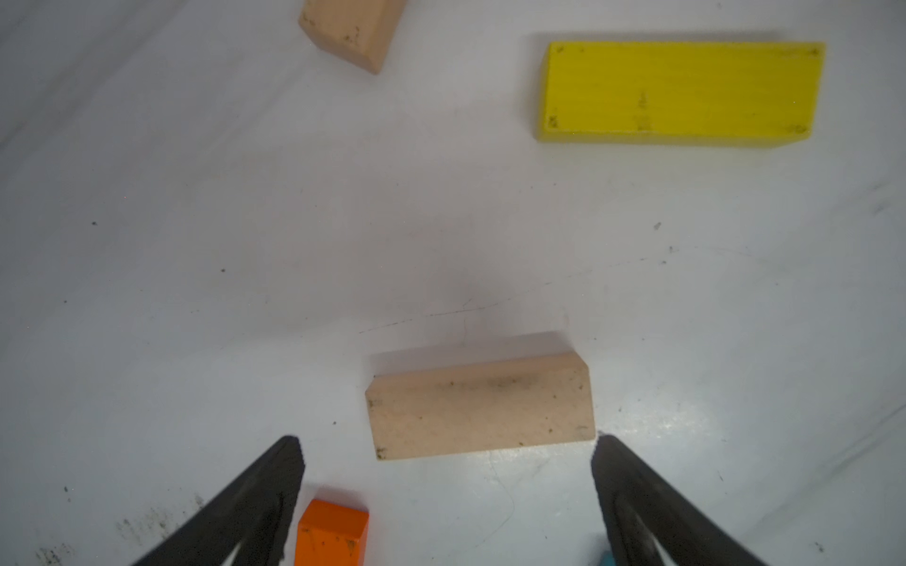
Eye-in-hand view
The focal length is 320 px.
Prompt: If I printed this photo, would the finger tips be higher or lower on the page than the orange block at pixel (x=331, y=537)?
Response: higher

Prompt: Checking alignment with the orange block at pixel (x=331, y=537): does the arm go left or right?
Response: left

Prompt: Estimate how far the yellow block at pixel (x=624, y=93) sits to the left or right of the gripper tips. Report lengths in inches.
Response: 2.4 inches right

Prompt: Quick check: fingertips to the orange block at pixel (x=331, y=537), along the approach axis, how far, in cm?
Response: about 1.3 centimetres

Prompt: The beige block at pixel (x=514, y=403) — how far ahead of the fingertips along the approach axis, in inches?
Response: about 1.1 inches

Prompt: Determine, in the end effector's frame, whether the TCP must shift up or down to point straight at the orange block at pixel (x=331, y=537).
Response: down

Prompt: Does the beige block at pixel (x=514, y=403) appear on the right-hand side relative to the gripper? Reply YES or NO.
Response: YES

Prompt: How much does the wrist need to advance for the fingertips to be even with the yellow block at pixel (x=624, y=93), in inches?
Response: about 2.4 inches

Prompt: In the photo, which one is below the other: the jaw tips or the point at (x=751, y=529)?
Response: the point at (x=751, y=529)

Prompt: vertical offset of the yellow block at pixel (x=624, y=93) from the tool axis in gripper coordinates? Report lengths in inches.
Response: 3.6 inches up

